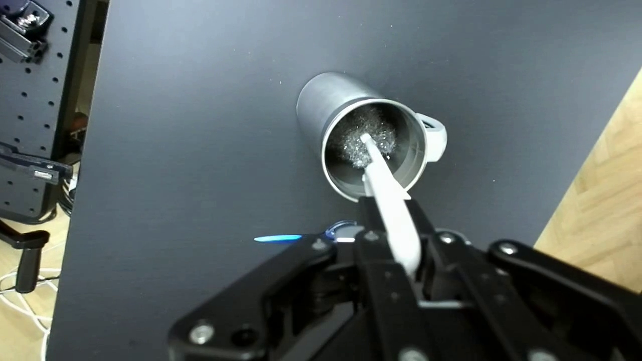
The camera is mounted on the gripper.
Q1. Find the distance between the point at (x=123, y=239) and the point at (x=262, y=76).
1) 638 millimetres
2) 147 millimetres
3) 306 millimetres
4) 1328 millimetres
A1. 3

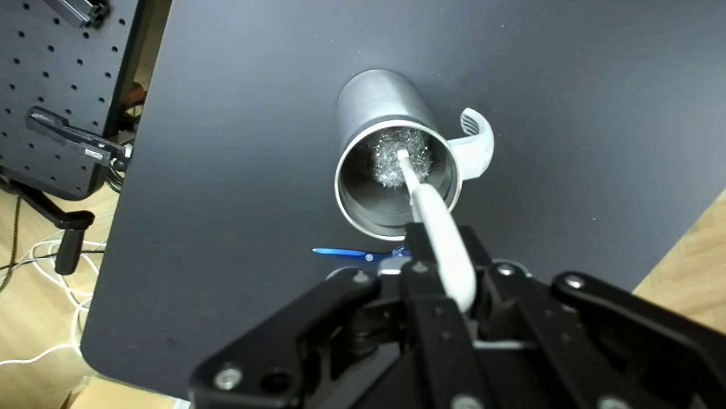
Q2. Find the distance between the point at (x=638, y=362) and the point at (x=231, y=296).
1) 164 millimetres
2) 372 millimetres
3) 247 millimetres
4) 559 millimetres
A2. 4

